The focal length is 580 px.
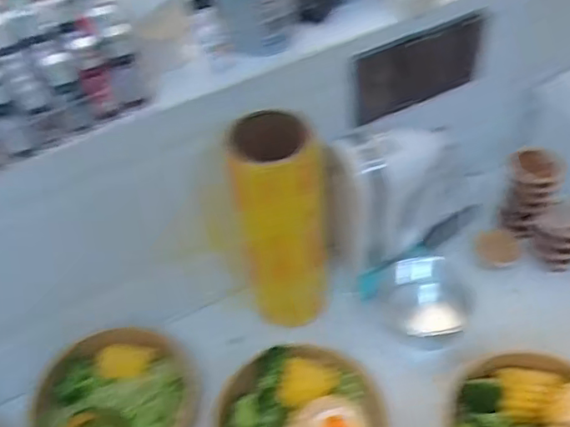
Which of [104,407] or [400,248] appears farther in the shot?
[400,248]

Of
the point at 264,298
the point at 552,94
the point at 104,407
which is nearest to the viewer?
the point at 104,407

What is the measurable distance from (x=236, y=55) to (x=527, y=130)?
0.443 meters

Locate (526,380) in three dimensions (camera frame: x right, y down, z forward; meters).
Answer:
(0.241, 0.167, 0.575)

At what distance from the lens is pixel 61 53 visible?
479 mm

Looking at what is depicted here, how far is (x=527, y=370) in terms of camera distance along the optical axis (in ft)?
1.911

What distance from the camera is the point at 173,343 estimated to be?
0.643m

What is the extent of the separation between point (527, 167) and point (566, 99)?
0.441 ft

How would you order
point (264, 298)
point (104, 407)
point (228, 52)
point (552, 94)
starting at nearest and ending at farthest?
point (228, 52) → point (104, 407) → point (264, 298) → point (552, 94)

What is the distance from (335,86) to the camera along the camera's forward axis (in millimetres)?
630

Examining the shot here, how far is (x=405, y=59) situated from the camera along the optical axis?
62.6 centimetres

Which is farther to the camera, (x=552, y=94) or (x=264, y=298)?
(x=552, y=94)

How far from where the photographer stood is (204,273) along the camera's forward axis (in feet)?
2.265

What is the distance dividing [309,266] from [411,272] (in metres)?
0.126

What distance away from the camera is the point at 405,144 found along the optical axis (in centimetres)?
63.0

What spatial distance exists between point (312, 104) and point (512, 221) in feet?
0.990

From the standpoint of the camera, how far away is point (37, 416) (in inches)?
23.38

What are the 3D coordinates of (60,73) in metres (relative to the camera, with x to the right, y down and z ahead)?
(-0.188, -0.117, 0.482)

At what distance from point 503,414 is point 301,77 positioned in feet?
1.309

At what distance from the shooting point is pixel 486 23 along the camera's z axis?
0.661 m

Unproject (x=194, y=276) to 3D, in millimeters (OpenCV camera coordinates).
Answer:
(-110, 76, 697)

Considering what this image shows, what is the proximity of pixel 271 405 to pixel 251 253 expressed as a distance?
0.168 metres
